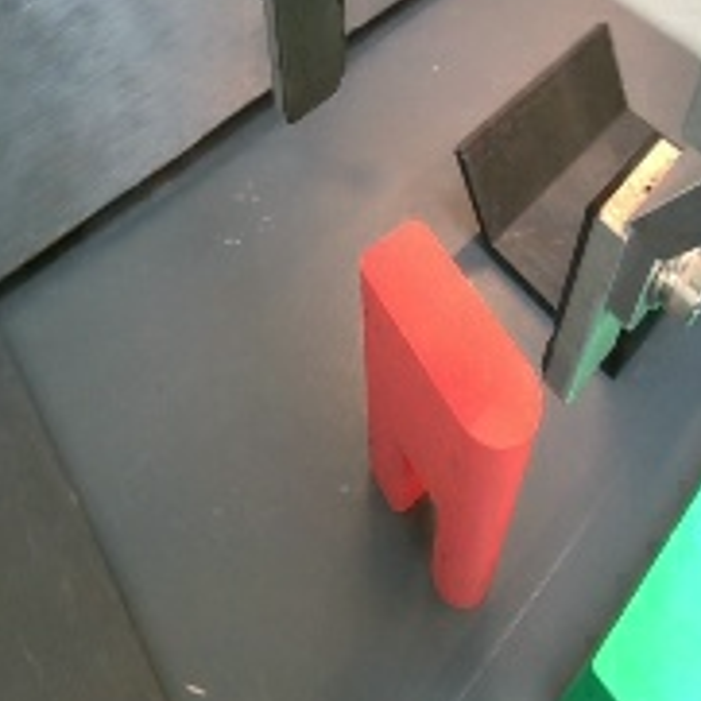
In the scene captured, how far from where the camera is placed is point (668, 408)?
265 mm

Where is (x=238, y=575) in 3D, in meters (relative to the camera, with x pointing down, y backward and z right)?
(0.067, -0.246, -0.044)

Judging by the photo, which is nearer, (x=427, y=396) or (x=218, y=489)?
(x=427, y=396)

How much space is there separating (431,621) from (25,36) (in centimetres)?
28.5

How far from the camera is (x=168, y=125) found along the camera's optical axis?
33.5 cm

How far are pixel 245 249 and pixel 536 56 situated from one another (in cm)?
20.9

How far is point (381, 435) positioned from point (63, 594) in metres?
0.121

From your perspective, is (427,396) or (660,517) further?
(660,517)

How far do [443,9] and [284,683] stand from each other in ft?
1.083

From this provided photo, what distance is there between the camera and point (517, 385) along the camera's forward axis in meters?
0.159

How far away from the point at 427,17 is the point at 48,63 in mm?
230

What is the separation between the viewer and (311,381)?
283 millimetres

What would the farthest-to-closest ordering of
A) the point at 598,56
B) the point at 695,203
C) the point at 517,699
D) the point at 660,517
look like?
the point at 598,56
the point at 660,517
the point at 517,699
the point at 695,203

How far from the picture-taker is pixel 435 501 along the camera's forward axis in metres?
0.197

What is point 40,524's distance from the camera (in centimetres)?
23.6

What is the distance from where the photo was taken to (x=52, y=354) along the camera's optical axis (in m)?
0.298

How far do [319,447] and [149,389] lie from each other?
0.083 m

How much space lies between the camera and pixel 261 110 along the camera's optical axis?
36.5cm

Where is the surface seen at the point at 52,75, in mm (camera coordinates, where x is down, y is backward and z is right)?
(-105, -312, -151)

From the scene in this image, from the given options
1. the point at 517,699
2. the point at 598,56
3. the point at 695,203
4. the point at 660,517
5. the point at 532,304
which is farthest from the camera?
the point at 598,56

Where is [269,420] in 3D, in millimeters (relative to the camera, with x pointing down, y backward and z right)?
(23, -275, -36)

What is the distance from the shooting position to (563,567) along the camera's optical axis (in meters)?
0.238
